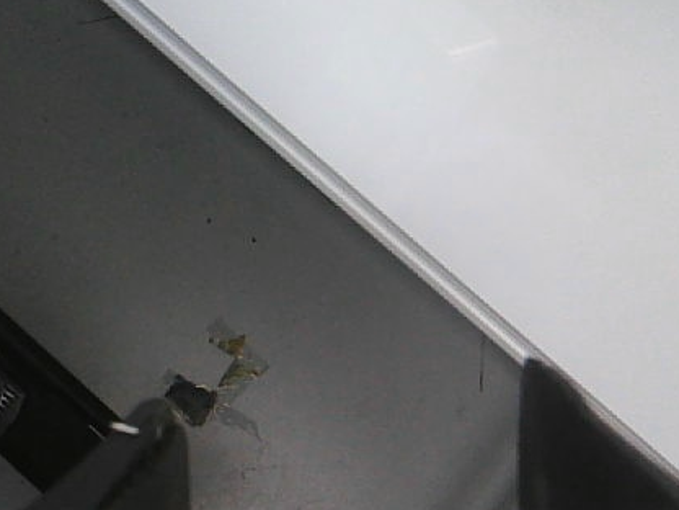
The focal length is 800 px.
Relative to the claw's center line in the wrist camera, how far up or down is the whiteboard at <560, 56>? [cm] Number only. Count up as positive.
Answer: 2.0
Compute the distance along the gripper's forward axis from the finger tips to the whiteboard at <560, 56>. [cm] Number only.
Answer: 25.7
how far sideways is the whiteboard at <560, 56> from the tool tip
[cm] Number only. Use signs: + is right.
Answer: 8.9
